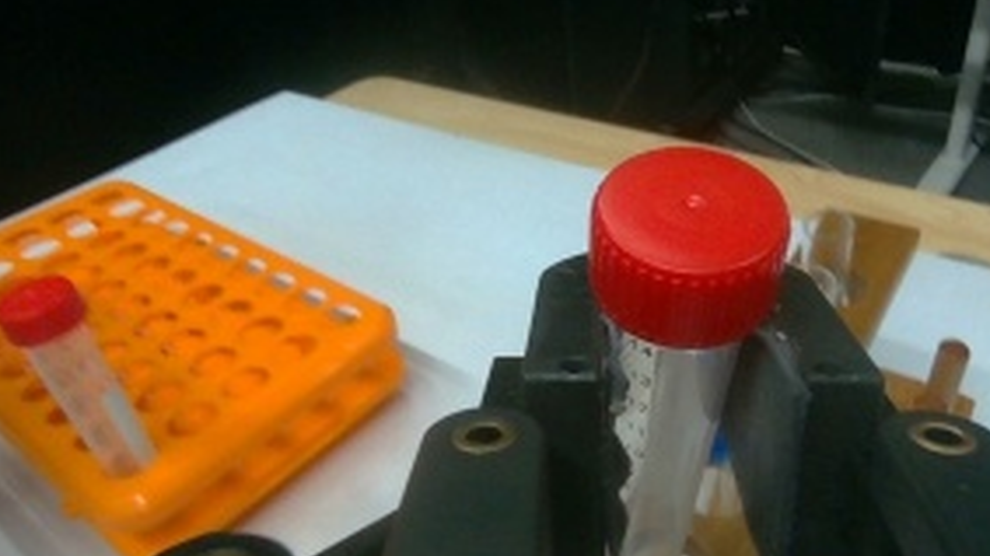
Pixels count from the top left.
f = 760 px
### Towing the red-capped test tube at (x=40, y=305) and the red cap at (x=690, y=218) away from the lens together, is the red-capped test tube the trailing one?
no

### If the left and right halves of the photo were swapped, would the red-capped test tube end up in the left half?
no

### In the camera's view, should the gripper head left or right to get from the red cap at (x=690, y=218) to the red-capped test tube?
left

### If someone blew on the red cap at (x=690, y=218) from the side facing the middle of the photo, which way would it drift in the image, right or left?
right

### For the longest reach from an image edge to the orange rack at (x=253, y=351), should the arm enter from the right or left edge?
right

